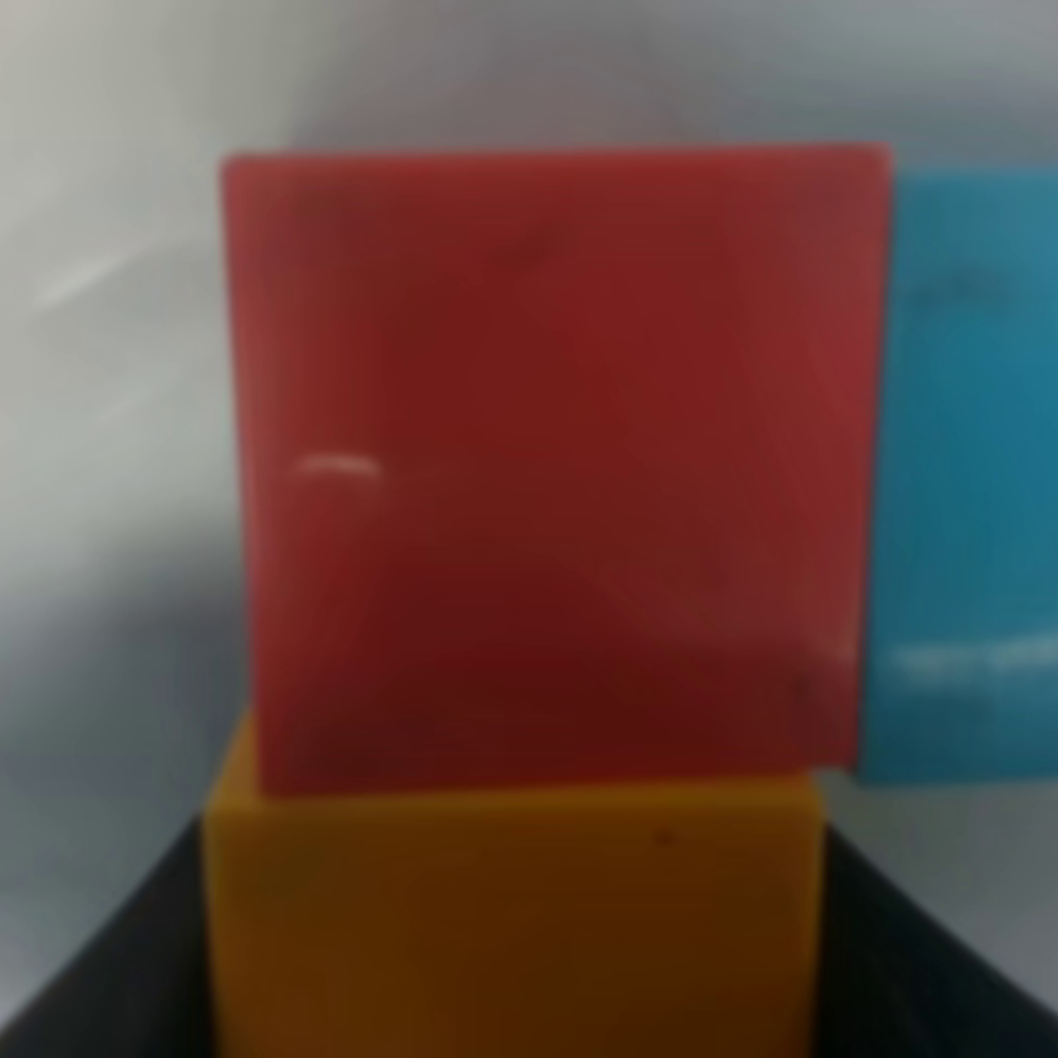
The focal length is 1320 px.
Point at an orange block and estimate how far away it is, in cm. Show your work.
Location: (516, 909)
Opposite edges: (206, 887), (821, 887)
Size in pixels = 821 − 206 = 615 px
Actual size ≈ 4.3 cm
Distance = focal length × actual size / size in pixels = 1320 × 4.3 / 615 = 9.2 cm
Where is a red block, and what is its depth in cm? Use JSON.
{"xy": [547, 452], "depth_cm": 8.7}
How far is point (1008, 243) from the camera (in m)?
0.10
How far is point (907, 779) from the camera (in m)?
0.10
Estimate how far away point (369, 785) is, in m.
0.09
